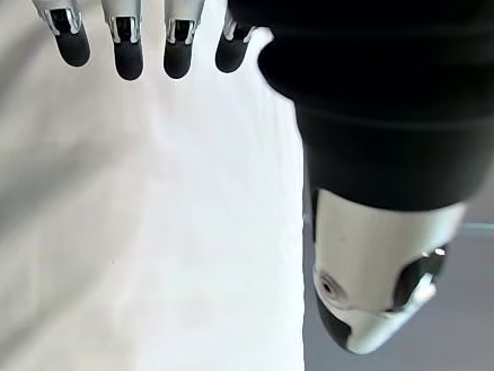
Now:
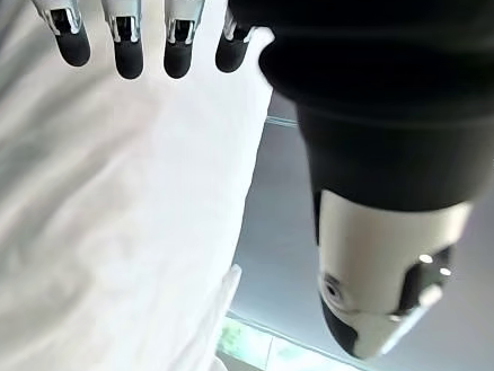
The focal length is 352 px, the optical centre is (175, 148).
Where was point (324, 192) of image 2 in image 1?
on the gripper
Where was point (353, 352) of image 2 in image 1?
on the gripper
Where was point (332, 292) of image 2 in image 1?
on the gripper
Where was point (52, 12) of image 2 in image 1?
on the gripper
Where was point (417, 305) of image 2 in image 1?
on the gripper
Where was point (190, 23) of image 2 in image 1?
on the gripper
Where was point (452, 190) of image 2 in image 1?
on the gripper
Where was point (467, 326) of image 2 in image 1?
out of view
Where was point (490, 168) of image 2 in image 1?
on the gripper
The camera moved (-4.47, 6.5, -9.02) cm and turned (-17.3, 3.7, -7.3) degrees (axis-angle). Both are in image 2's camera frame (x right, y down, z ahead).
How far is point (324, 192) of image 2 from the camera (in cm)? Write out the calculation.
In image 1: it moves with the camera, so can't triangulate
Estimated depth ~ 8.0 cm
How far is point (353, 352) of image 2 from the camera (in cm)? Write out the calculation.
In image 1: it moves with the camera, so can't triangulate
Estimated depth ~ 9.9 cm
